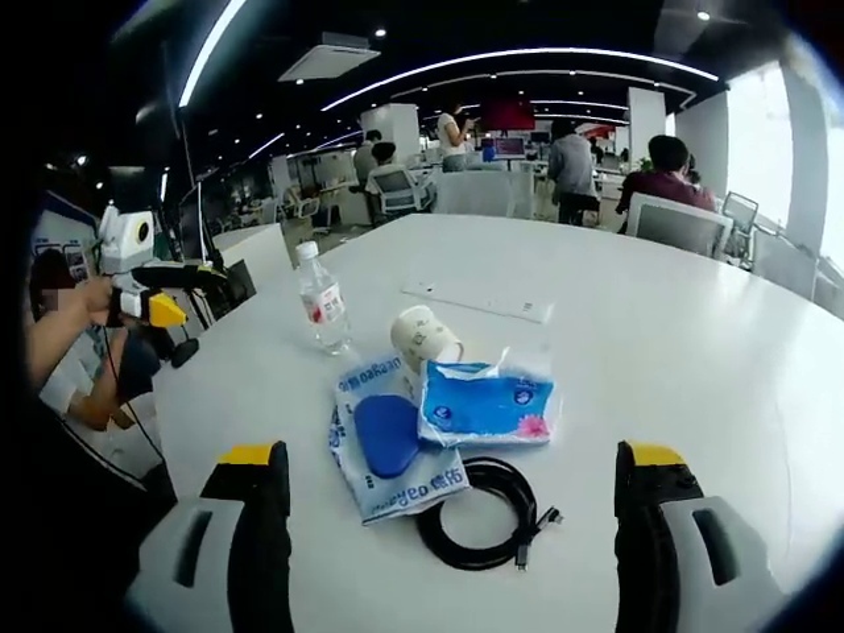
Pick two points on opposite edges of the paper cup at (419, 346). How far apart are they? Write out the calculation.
Real span ≈ 7.1 cm
Endpoints: (405, 361), (443, 324)
Apparent span = √((443 - 405)² + (361 - 324)²) = 53 px
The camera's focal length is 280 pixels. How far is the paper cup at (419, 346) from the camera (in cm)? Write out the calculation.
Distance from the camera = focal length × real span / apparent span = 280 × 7.1 / 53 = 37.5 cm
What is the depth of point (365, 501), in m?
0.23
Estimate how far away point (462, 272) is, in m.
0.66
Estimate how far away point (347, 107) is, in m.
4.65
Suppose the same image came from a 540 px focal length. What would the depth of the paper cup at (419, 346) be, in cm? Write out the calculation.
Distance from the camera = focal length × real span / apparent span = 540 × 7.1 / 53 = 72.3 cm
